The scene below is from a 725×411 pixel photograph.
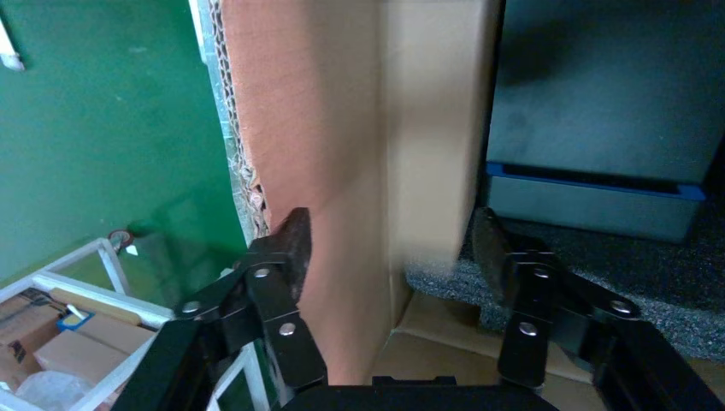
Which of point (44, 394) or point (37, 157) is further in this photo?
point (37, 157)

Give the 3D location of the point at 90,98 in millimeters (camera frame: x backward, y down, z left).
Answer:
(-1117, -337, 828)

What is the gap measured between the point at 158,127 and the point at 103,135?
0.24 metres

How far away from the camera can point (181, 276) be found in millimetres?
1388

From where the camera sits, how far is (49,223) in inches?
58.67

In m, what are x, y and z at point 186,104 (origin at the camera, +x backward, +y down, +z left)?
(-1.014, -0.288, 0.484)

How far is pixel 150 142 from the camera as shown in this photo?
1.12m

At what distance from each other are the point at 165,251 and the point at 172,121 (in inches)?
20.86

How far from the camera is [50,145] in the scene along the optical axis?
1.28 m

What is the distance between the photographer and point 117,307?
0.99 m

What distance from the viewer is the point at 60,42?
1055 millimetres

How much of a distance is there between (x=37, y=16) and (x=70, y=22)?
12.1 cm

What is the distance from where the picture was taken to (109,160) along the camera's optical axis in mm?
1217

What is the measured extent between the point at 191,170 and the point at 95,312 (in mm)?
472

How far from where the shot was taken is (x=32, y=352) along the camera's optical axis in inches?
37.74

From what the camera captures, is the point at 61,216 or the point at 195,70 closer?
the point at 195,70

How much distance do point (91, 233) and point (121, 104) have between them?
633 millimetres

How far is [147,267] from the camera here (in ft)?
4.70

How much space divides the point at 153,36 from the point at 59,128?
0.58 meters

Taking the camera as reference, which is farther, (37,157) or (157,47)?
(37,157)

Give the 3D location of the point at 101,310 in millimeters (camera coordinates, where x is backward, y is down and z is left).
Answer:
(-1011, 275, 719)
